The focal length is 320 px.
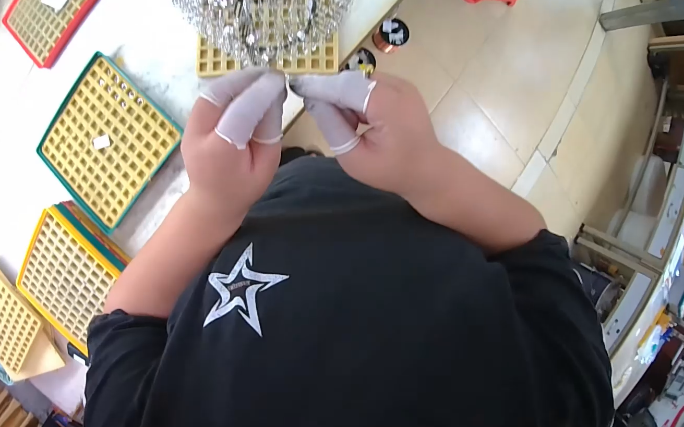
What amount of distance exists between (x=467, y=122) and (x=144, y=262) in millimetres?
1452

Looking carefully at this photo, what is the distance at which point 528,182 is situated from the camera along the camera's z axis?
1.521 metres

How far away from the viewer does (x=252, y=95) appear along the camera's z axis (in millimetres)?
172

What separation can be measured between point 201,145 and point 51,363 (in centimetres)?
89.5

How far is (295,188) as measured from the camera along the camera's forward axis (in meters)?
0.349

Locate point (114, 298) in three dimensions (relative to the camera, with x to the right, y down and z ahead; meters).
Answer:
(-0.226, 0.093, 0.257)

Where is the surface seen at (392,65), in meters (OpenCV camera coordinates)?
(0.244, -0.644, 1.306)

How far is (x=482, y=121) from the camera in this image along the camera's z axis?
140.4 centimetres

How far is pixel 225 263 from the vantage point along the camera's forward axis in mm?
234

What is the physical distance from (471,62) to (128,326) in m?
1.598

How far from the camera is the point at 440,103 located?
1343 millimetres

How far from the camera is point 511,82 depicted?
1.386m

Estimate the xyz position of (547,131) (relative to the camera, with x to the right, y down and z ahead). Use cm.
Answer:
(119.0, -42.5, 150.9)

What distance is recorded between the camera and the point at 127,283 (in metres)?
0.256

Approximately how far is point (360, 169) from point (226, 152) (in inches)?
3.52

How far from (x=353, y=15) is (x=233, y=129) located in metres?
0.485

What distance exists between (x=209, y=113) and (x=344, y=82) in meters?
0.085

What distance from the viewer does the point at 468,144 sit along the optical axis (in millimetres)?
1418
